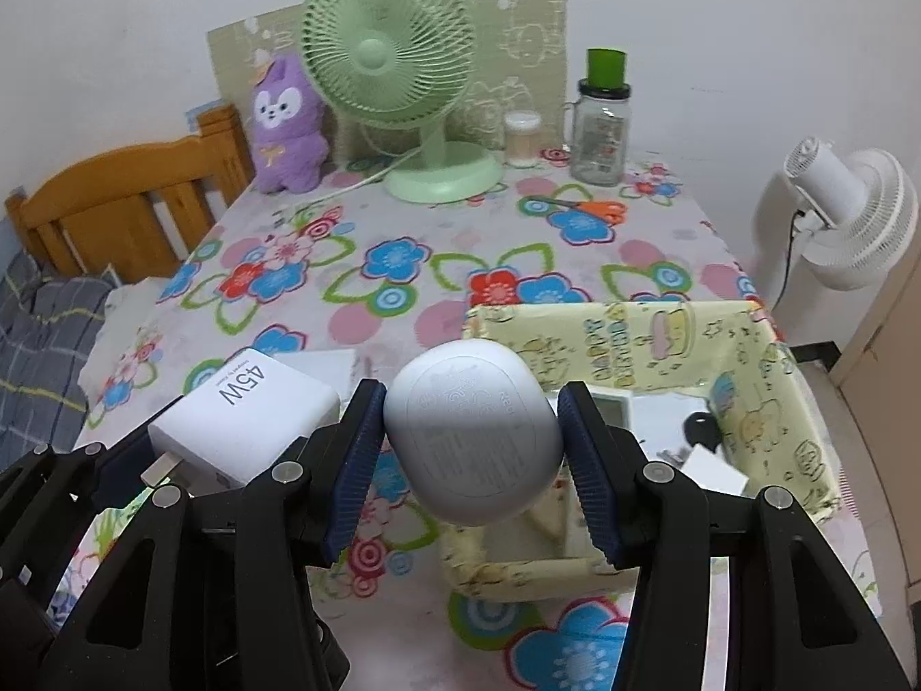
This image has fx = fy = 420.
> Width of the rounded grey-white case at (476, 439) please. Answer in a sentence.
Edge to edge, the rounded grey-white case at (476, 439) spans 4.3cm.
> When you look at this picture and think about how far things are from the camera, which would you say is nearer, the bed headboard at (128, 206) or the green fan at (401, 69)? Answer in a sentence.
Of the bed headboard at (128, 206) and the green fan at (401, 69), the camera is closer to the green fan.
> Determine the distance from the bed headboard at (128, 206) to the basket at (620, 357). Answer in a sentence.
The estimated distance from the basket at (620, 357) to the bed headboard at (128, 206) is 99.4cm.
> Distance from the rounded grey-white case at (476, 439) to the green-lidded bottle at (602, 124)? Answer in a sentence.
The distance separating the green-lidded bottle at (602, 124) and the rounded grey-white case at (476, 439) is roughly 50.7cm.
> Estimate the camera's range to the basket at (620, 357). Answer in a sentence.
The distance between the lens and the basket at (620, 357) is 26.5cm.
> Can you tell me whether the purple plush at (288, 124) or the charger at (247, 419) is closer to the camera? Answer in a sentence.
The purple plush at (288, 124) and the charger at (247, 419) differ in depth, and the closer of them is the charger.
